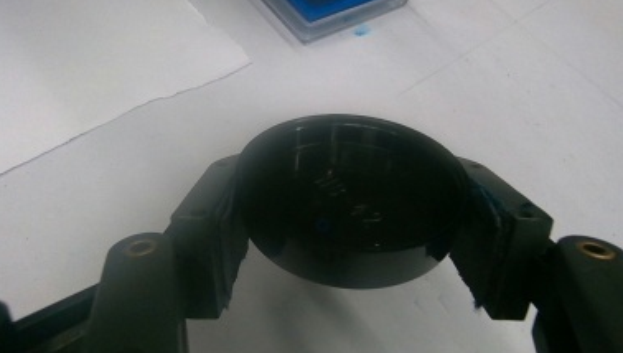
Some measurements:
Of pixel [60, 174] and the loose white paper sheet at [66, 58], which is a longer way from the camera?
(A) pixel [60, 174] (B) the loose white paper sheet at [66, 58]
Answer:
B
